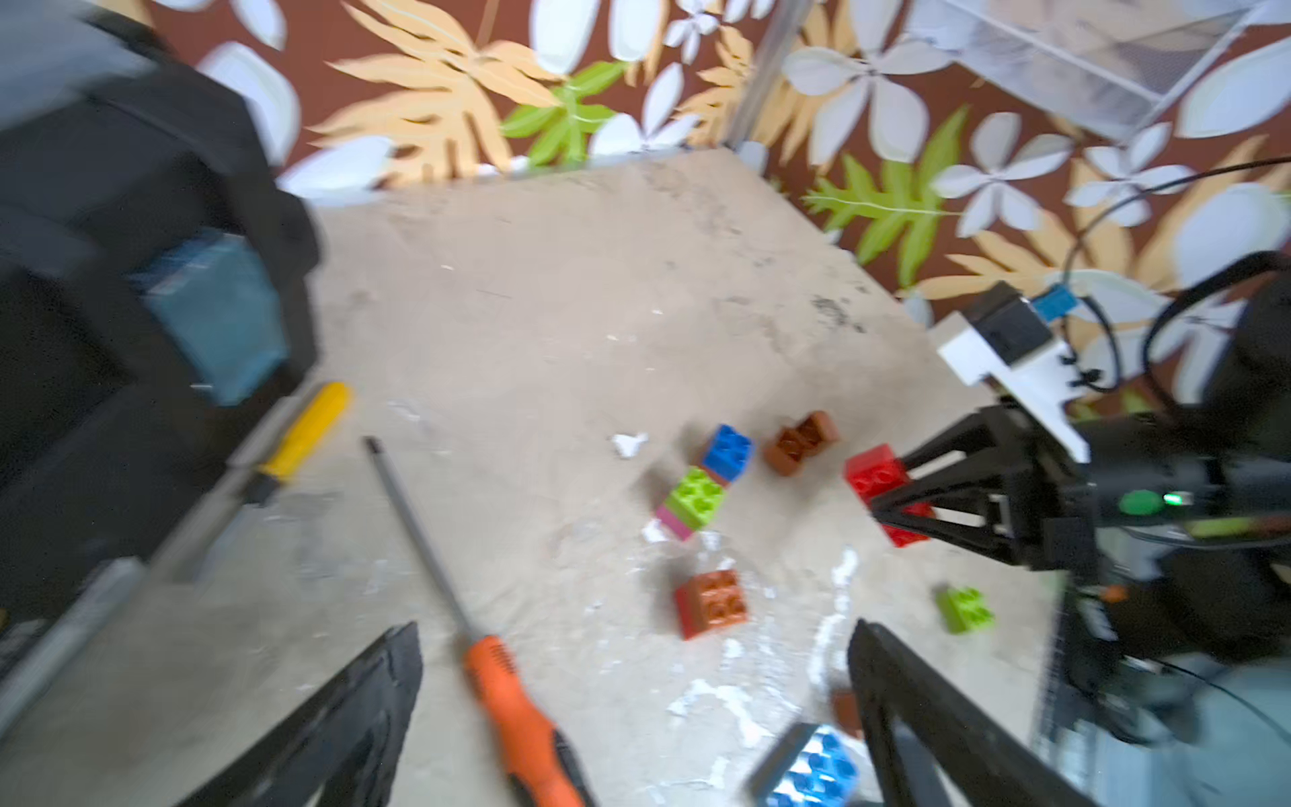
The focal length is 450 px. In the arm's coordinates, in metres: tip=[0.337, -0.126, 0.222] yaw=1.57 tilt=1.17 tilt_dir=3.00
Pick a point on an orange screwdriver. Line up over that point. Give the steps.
Orange screwdriver: at (540, 763)
Going straight down, the gripper lands at: (521, 730)
Error right in the image ~ 0.010 m
Error up in the image ~ -0.013 m
Image right, in the arm's axes = (cos(yaw), sin(yaw)) = (cos(1.57), sin(1.57)) = (0.001, 1.000)
Image up, in the arm's axes = (-sin(yaw), cos(yaw)) = (-1.000, 0.001)
Move = error right * image right + error up * image up = 0.010 * (0.001, 1.000) + (-0.013) * (-1.000, 0.001) = (0.013, 0.010) m
Target = tip + move = (0.337, -0.126) + (0.013, 0.010) = (0.350, -0.116) m
Length of the move = sqrt(0.013**2 + 0.010**2) = 0.016 m
Lined up before moving (within 0.02 m)? 0.016 < 0.02, so yes
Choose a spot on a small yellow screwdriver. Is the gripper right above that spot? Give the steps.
Small yellow screwdriver: at (302, 438)
Going straight down, the gripper lands at: (521, 730)
Error right in the image ~ -0.156 m
Error up in the image ~ 0.136 m
Image right, in the arm's axes = (cos(yaw), sin(yaw)) = (cos(1.57), sin(1.57)) = (0.001, 1.000)
Image up, in the arm's axes = (-sin(yaw), cos(yaw)) = (-1.000, 0.001)
Move = error right * image right + error up * image up = -0.156 * (0.001, 1.000) + 0.136 * (-1.000, 0.001) = (-0.136, -0.156) m
Target = tip + move = (0.337, -0.126) + (-0.136, -0.156) = (0.201, -0.282) m
Length of the move = sqrt((-0.136)**2 + (-0.156)**2) = 0.207 m
Lined up (within 0.02 m)? 0.207 >= 0.02, so no
